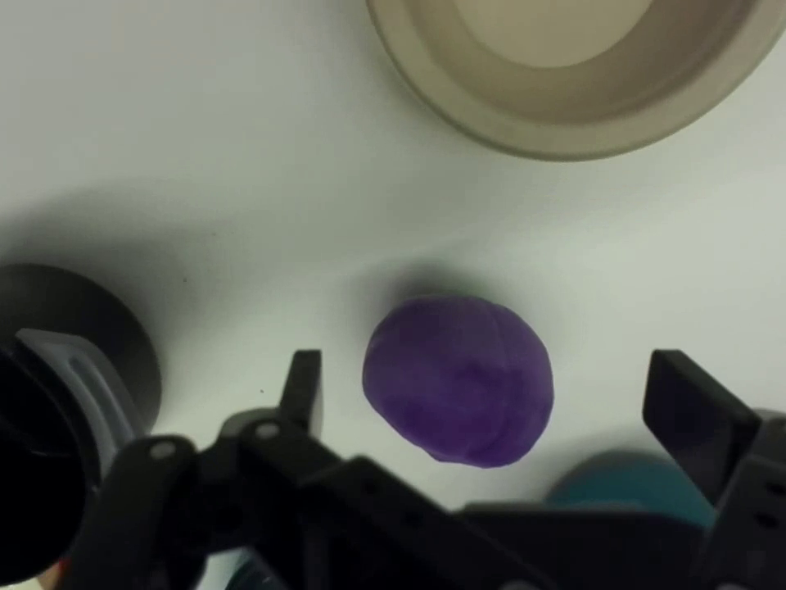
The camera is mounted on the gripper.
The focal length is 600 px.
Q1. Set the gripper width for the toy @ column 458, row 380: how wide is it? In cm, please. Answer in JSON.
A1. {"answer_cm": 7.5}

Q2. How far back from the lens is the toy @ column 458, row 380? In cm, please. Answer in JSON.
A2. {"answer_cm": 22.0}

